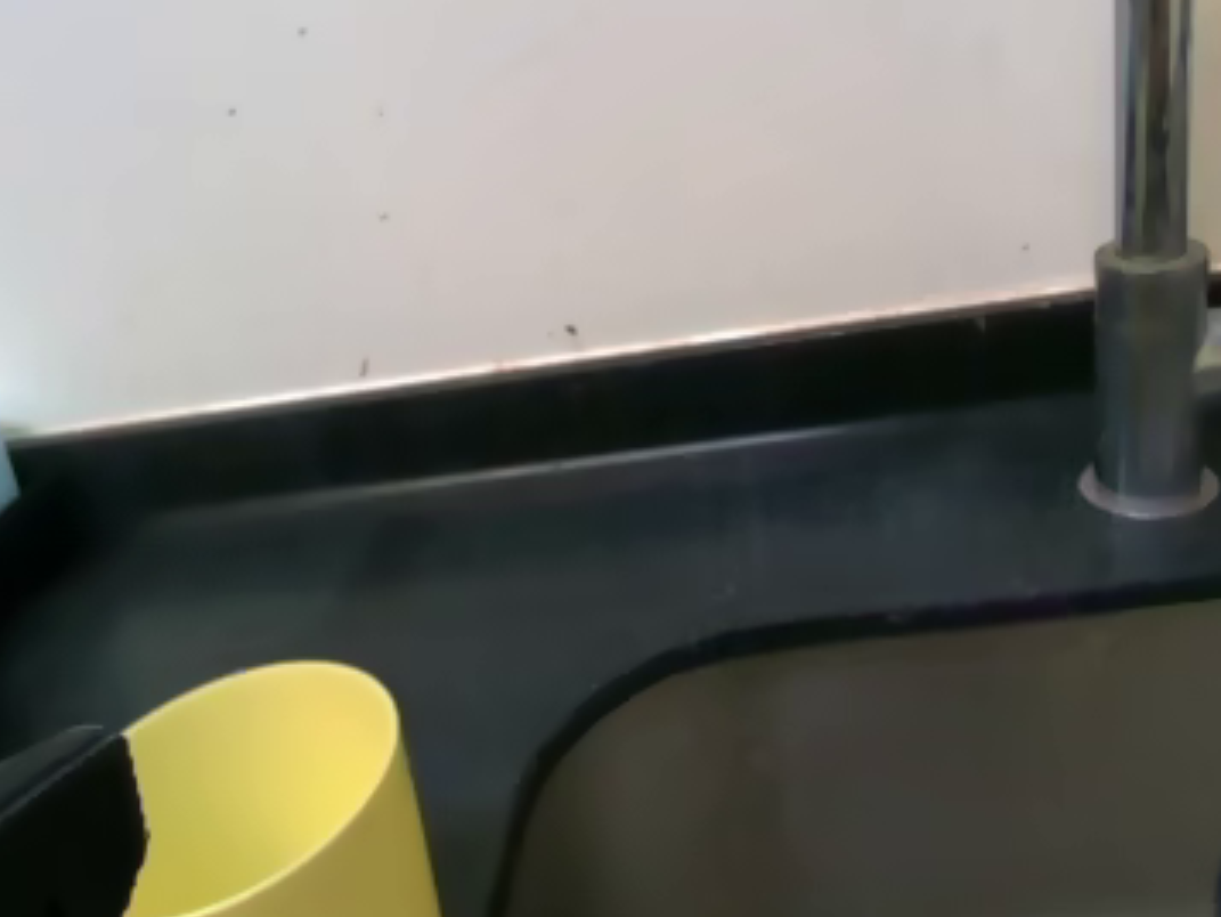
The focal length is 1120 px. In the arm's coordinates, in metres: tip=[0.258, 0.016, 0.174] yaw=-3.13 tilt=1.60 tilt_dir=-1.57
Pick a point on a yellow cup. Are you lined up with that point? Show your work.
Yellow cup: at (285, 911)
Spot straight below the gripper: below the picture
Gap right in the picture ≈ -0.096 m
Gap up in the picture ≈ 0.074 m
Picture right, in the arm's axes = (cos(yaw), sin(yaw)) = (cos(-3.13), sin(-3.13)) = (-1.000, -0.012)
Picture up, in the arm's axes = (-sin(yaw), cos(yaw)) = (0.012, -1.000)
Move = gap right * picture right + gap up * picture up = -0.096 * (-1.000, -0.012) + 0.074 * (0.012, -1.000) = (0.097, -0.073) m
New position = tip + move = (0.258, 0.016) + (0.097, -0.073) = (0.355, -0.057) m
Distance to move = sqrt(0.097^2 + (-0.073)^2) = 0.121 m
Lined up (within 0.02 m)? 0.121 >= 0.02, so no
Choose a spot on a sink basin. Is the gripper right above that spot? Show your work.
Sink basin: at (877, 836)
Spot straight below the gripper: below the picture
Gap right in the picture ≈ 0.016 m
Gap up in the picture ≈ 0.220 m
Picture right, in the arm's axes = (cos(yaw), sin(yaw)) = (cos(-3.13), sin(-3.13)) = (-1.000, -0.012)
Picture up, in the arm's axes = (-sin(yaw), cos(yaw)) = (0.012, -1.000)
Move = gap right * picture right + gap up * picture up = 0.016 * (-1.000, -0.012) + 0.220 * (0.012, -1.000) = (-0.013, -0.220) m
New position = tip + move = (0.258, 0.016) + (-0.013, -0.220) = (0.245, -0.204) m
Distance to move = sqrt((-0.013)^2 + (-0.220)^2) = 0.220 m
Lined up (within 0.02 m)? 0.220 >= 0.02, so no
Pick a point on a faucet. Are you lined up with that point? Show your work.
Faucet: at (1181, 350)
Spot straight below the gripper: below the picture
Gap right in the picture ≈ 0.142 m
Gap up in the picture ≈ 0.271 m
Picture right, in the arm's axes = (cos(yaw), sin(yaw)) = (cos(-3.13), sin(-3.13)) = (-1.000, -0.012)
Picture up, in the arm's axes = (-sin(yaw), cos(yaw)) = (0.012, -1.000)
Move = gap right * picture right + gap up * picture up = 0.142 * (-1.000, -0.012) + 0.271 * (0.012, -1.000) = (-0.139, -0.273) m
New position = tip + move = (0.258, 0.016) + (-0.139, -0.273) = (0.119, -0.257) m
Distance to move = sqrt((-0.139)^2 + (-0.273)^2) = 0.306 m
Lined up (within 0.02 m)? 0.306 >= 0.02, so no
